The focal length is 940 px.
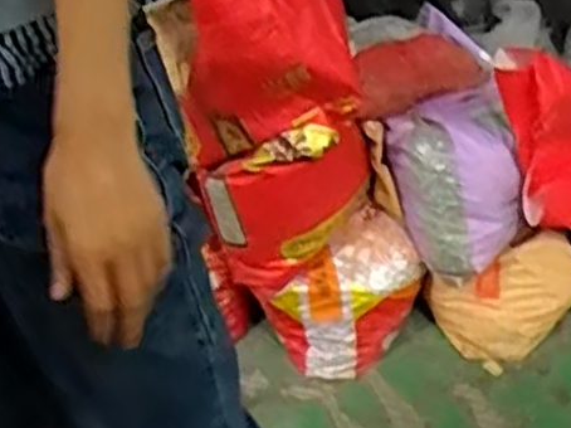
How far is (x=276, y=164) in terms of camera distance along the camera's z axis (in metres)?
1.391

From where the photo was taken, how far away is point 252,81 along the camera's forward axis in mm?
1305

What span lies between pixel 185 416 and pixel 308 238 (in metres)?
0.692

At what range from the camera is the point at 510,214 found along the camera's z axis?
1.428 meters

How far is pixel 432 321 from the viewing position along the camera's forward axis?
1.553m

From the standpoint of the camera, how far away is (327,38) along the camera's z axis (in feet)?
4.283

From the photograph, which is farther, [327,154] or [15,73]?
[327,154]

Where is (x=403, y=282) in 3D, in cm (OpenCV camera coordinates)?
(18.9, 11.0, 149.9)

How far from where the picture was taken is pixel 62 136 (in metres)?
0.543

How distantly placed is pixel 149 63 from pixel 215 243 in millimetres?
818

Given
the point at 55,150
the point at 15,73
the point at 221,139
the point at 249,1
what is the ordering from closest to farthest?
the point at 55,150 < the point at 15,73 < the point at 249,1 < the point at 221,139

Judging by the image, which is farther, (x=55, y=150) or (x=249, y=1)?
(x=249, y=1)

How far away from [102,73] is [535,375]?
1072 mm

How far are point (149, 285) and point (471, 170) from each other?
2.822 ft

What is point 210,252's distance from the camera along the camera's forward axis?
5.019 ft

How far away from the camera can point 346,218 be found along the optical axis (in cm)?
151.4

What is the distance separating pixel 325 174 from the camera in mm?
1431

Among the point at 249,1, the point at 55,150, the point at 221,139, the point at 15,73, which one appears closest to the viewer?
the point at 55,150

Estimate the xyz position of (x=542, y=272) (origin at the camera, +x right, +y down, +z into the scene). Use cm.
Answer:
(40.6, 9.2, 146.5)

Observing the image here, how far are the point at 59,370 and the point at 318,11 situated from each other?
0.695m

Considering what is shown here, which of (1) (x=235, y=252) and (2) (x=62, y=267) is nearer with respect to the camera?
(2) (x=62, y=267)

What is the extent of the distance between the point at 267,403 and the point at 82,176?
3.381 ft

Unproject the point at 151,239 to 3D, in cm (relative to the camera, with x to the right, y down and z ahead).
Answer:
(-8.3, 1.6, 58.5)
